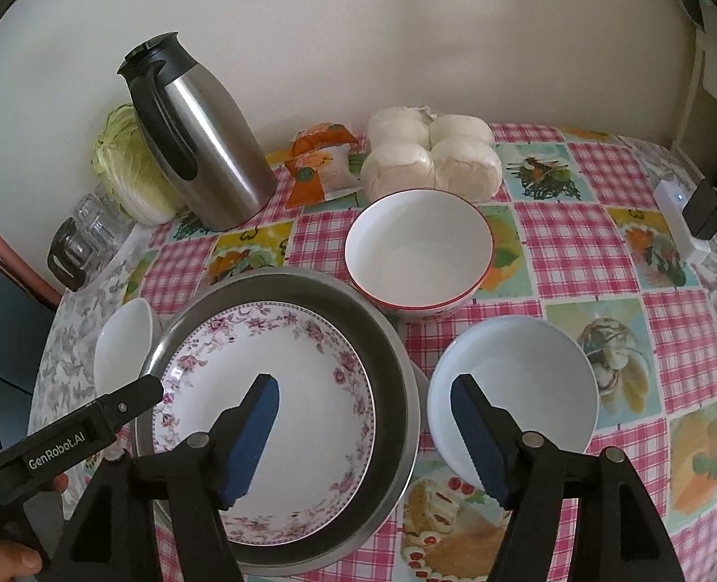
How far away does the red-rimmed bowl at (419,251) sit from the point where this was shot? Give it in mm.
271 millimeters

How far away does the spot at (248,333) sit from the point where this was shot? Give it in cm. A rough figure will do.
24 centimeters

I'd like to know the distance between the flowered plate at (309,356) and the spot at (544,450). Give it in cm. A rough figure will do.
18 centimeters

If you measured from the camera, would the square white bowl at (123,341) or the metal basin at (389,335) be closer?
the metal basin

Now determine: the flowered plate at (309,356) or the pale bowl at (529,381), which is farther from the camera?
the flowered plate

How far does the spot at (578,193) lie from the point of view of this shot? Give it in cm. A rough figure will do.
29 centimeters

